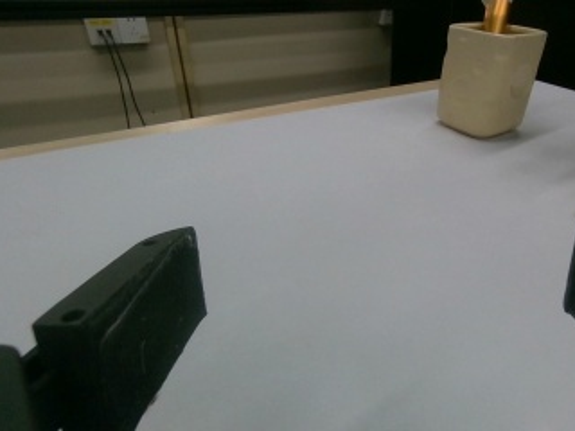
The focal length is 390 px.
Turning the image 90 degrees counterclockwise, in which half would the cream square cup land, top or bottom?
top
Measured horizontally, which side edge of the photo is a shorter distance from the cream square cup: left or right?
right
